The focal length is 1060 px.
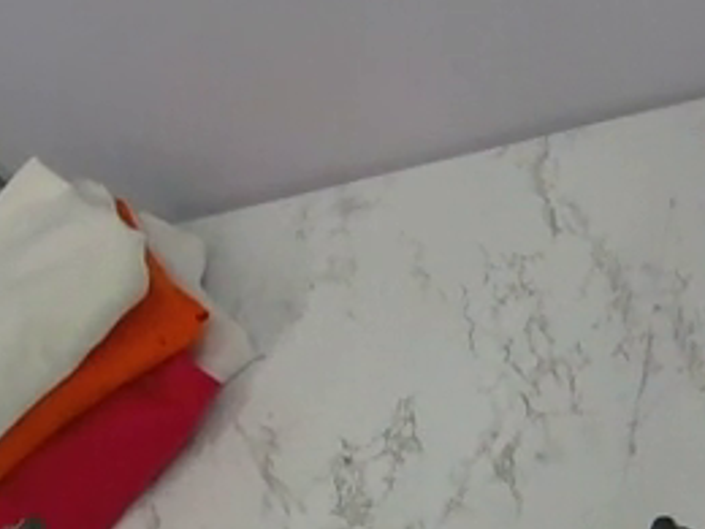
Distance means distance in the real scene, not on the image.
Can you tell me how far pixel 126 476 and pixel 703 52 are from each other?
464 mm

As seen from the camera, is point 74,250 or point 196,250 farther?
point 196,250

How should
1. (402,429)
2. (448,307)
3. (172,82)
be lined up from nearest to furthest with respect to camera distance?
(402,429) → (448,307) → (172,82)

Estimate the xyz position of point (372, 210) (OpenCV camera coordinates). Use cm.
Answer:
(1.6, -3.9, 81.6)

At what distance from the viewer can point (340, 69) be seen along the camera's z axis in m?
0.771

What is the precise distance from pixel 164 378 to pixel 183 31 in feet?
0.825

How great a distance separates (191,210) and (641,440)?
0.524 metres

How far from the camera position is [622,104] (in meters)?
0.724

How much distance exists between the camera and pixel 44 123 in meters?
0.915

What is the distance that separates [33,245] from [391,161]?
10.82 inches

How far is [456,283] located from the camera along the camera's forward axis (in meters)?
0.706

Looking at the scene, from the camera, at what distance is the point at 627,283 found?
0.624m

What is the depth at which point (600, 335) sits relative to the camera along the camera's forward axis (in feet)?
1.993

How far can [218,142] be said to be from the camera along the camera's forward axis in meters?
0.874

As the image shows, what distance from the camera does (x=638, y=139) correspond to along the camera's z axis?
70.4cm

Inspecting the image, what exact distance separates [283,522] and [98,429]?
0.152 metres

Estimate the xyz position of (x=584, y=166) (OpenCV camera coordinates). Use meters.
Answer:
(0.154, -0.063, 0.717)

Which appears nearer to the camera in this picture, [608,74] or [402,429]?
[402,429]

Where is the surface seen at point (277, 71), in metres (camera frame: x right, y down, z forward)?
(-0.054, -0.137, 0.790)

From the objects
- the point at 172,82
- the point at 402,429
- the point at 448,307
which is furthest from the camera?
the point at 172,82

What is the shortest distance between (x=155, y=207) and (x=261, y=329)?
0.231 meters

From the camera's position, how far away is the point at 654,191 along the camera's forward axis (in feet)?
2.177

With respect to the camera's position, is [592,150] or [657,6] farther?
[592,150]
